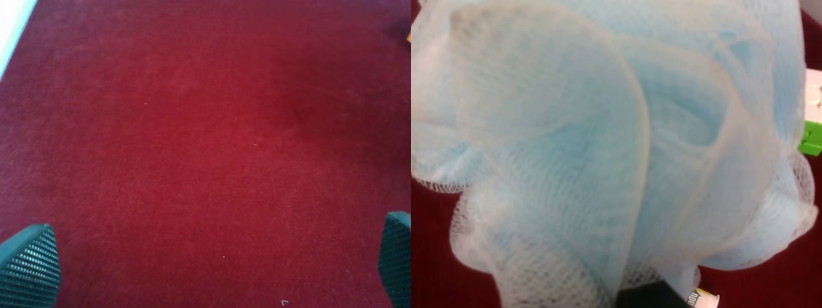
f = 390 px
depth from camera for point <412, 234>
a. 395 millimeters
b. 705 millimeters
a
